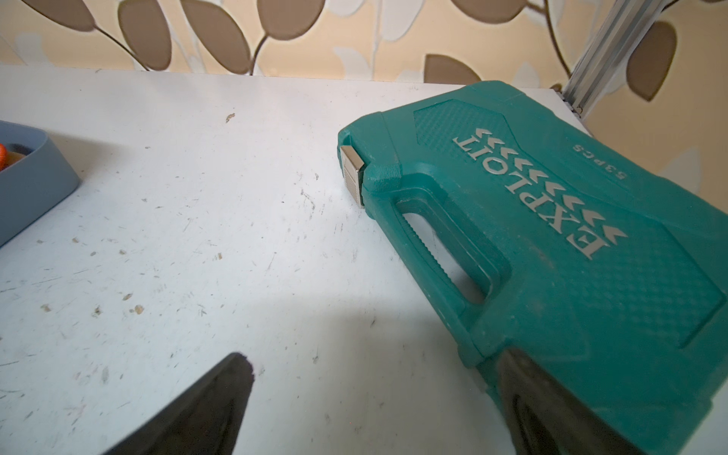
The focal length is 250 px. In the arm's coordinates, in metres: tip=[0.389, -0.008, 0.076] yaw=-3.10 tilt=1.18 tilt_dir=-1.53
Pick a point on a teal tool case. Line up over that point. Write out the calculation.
Teal tool case: at (571, 243)
Going straight down, the gripper lands at: (367, 399)
Offset right in the picture: about 0.114 m
Offset up in the picture: about 0.064 m
Picture right, in the arm's axes = (cos(yaw), sin(yaw)) = (cos(-3.10), sin(-3.10)) = (-0.999, -0.042)
Picture up, in the arm's axes = (-sin(yaw), cos(yaw)) = (0.042, -0.999)
Move = offset right * picture right + offset up * picture up = 0.114 * (-0.999, -0.042) + 0.064 * (0.042, -0.999) = (-0.111, -0.069) m
New position = tip + move = (0.389, -0.008) + (-0.111, -0.069) = (0.278, -0.077) m
Length of the move = sqrt((-0.111)^2 + (-0.069)^2) = 0.131 m
Lined up before the move (within 0.02 m)? 0.131 >= 0.02, so no
